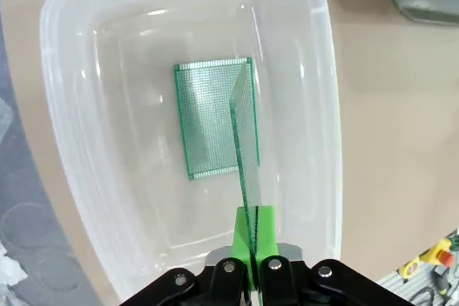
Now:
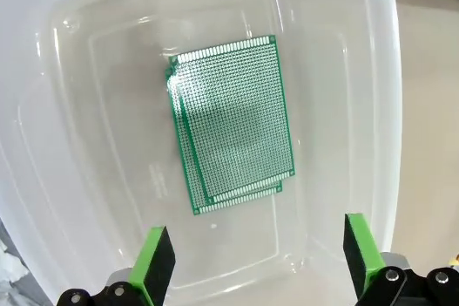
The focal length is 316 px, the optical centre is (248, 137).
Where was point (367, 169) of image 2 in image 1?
[320, 138]
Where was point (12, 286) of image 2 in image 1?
[10, 289]
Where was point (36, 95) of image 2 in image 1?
[76, 81]
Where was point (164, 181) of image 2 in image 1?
[168, 152]
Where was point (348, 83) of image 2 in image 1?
[303, 75]
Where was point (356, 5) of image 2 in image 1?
[305, 19]
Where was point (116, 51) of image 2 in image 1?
[138, 52]
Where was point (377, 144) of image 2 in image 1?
[324, 116]
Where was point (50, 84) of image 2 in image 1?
[88, 73]
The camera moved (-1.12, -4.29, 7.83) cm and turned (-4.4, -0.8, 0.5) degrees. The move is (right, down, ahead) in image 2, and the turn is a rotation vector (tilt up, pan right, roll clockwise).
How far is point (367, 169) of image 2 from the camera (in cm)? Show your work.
Same point in image 1: (320, 138)
Lens distortion: too large to triangulate
Depth by eye ≈ 19.9 cm
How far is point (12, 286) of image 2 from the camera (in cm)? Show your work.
Same point in image 1: (10, 289)
Lens distortion: too large to triangulate
Depth by eye ≈ 103.8 cm
